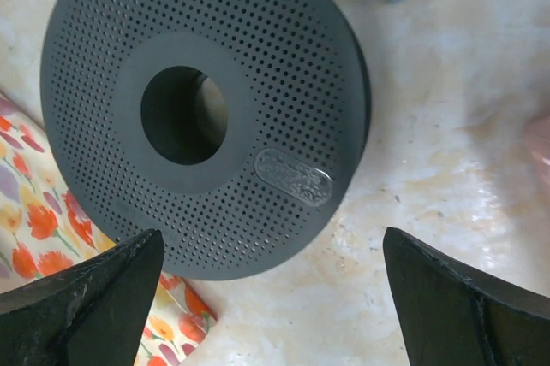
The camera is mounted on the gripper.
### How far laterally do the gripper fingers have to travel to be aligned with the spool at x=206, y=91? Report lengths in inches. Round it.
Left by 2 inches.

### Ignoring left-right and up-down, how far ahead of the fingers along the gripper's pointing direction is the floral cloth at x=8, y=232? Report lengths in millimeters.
Around 109 millimeters.

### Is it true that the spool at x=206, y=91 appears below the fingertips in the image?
No.

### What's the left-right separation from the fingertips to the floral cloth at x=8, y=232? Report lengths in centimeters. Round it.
Left by 25 centimeters.

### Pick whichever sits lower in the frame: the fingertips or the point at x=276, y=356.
The point at x=276, y=356.

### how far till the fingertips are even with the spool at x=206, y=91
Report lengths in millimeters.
Around 144 millimeters.

